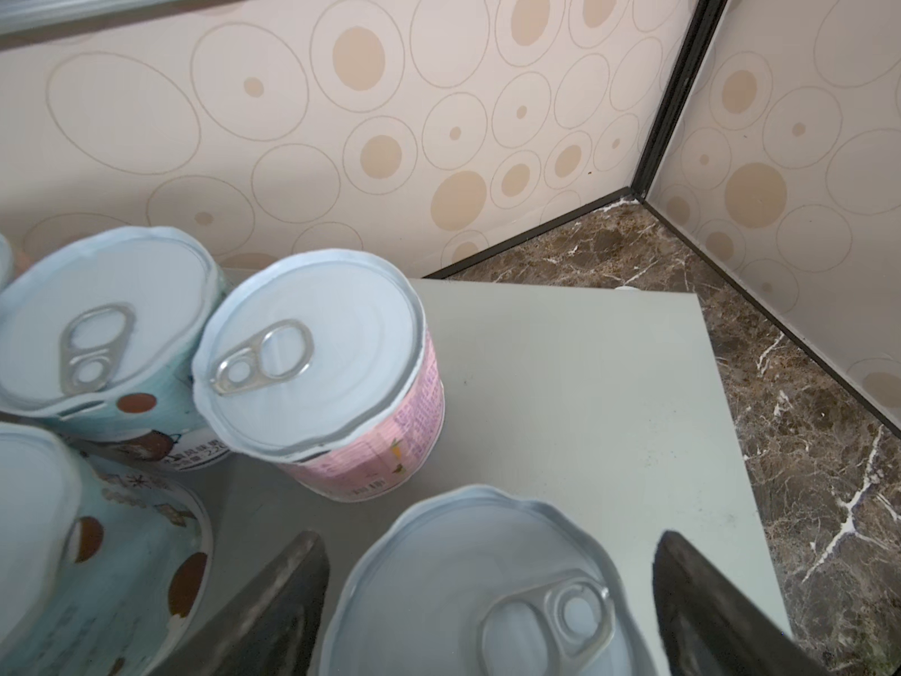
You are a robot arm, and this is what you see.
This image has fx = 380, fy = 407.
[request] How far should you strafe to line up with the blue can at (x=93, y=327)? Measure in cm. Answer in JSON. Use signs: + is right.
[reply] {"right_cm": -13.5}
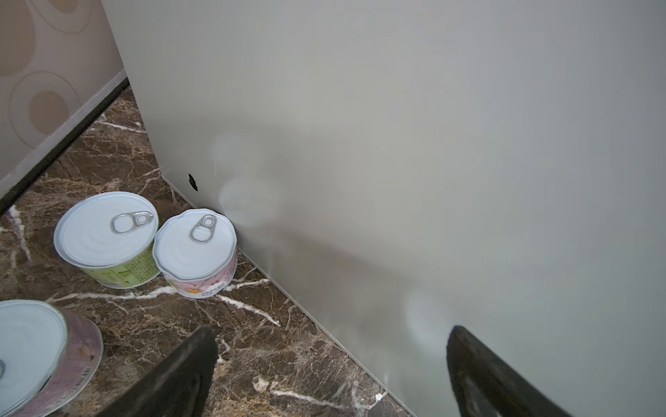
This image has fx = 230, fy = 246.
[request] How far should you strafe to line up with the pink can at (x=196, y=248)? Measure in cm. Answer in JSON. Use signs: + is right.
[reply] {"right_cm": -13.3}
